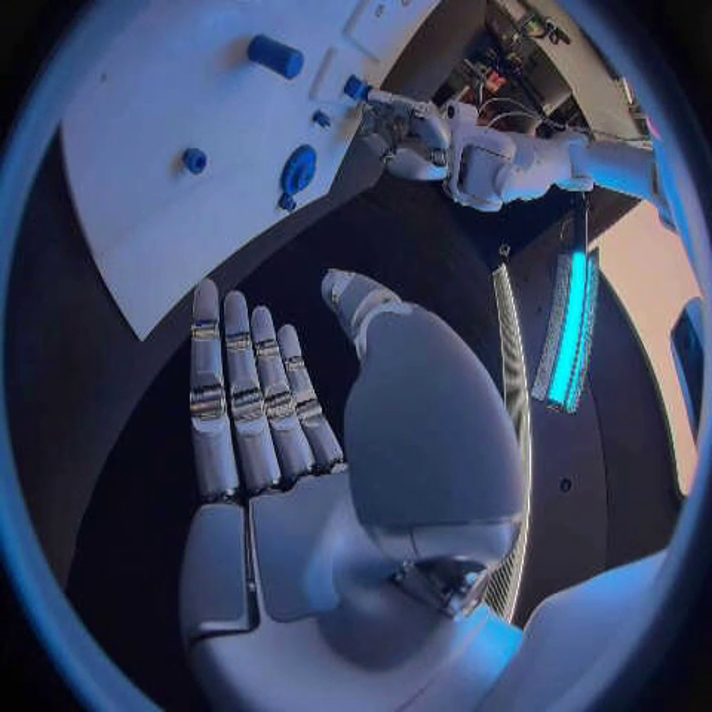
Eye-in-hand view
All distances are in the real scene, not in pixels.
The spot at x=522, y=341 and the spot at x=275, y=205: distance? No need to be exact.
Answer:
201 cm.
Estimate the true distance between the spot at x=238, y=162 and the spot at x=248, y=200. No need to be exact.
Answer:
6 cm.
please estimate depth for the spot at x=184, y=215
No need to be exact.
Answer:
12 cm.
Please determine whether the spot at x=522, y=341 is closer to the camera than the spot at x=275, y=205. True or false?
Answer:
False.
What's the z-distance of the spot at x=503, y=315 from the camera? No need to be exact.
Answer:
170 cm.
Along the viewing direction, how far away is the spot at x=248, y=200? No need to be exact.
Answer:
19 cm.
How far off is the spot at x=260, y=171 from whoever took this picture? No need to be exact.
Answer:
17 cm.
